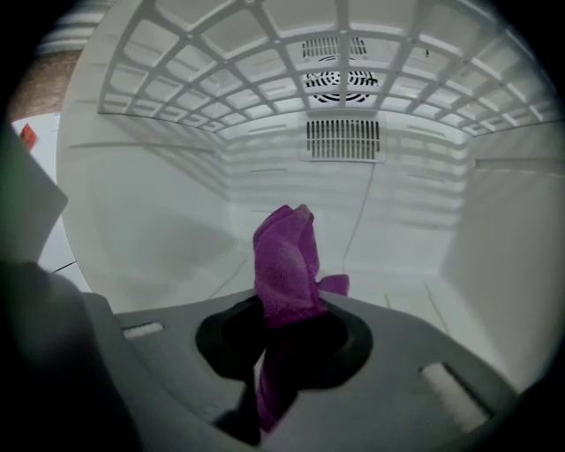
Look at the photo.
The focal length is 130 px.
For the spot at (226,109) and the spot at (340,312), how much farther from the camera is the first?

0.042 m.

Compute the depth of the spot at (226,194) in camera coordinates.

0.201 m.

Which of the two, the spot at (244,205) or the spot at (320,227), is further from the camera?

The spot at (244,205).

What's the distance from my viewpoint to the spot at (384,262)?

0.149 m.

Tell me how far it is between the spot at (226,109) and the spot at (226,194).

0.122 m.

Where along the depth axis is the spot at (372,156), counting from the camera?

0.129 m.

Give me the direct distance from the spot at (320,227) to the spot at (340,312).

0.115 m.

